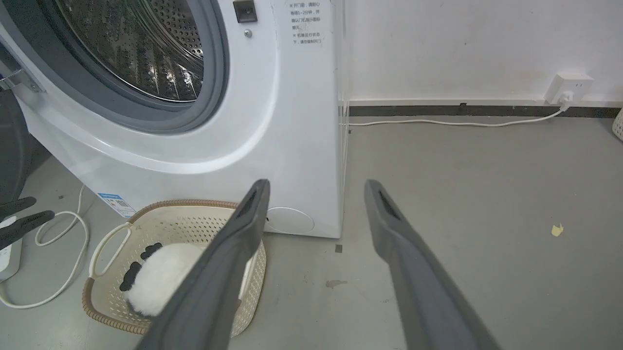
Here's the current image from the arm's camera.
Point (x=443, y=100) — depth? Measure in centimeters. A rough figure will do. About 81 cm
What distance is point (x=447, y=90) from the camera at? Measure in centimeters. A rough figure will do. About 79 cm
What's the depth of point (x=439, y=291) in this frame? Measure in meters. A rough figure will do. About 0.06 m
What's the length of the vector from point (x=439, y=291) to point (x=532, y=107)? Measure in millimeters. About 1021 mm
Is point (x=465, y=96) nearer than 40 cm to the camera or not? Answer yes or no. No
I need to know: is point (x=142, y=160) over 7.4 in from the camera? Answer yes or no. Yes
